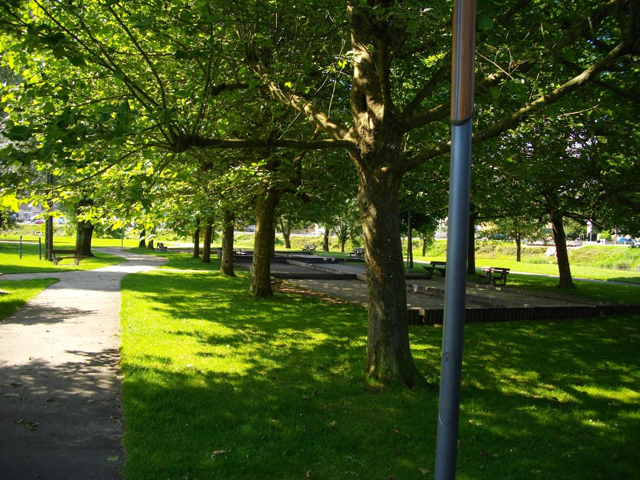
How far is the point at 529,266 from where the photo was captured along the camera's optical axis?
34938 mm

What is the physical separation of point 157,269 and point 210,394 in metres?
17.9

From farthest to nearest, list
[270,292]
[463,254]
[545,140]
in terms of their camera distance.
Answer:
[270,292] > [545,140] > [463,254]

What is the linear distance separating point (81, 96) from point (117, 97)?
6.20ft

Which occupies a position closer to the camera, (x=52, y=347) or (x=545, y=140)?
(x=52, y=347)

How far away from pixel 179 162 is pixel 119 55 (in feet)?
8.68

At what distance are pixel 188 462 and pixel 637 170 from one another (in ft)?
36.3

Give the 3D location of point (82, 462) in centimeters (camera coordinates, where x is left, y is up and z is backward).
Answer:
(188, -176, -390)

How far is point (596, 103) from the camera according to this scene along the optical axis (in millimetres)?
8570

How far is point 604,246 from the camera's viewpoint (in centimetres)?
4453

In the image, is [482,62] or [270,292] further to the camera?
[270,292]

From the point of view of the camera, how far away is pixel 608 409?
576 centimetres

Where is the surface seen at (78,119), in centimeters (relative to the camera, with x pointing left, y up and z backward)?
(223, 112, -456)

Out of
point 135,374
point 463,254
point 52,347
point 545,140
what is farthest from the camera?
point 545,140

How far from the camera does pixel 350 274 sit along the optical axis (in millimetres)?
20484

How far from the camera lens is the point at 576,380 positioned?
6.86m

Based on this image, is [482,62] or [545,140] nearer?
[482,62]

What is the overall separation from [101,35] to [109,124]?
12.7ft

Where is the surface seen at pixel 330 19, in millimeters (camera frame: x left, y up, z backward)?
(-142, 3043, -6789)

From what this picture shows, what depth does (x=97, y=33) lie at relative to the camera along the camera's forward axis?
7.44m

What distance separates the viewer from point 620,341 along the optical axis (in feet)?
31.3

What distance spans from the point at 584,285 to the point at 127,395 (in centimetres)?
2036

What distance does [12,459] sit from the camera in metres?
3.91
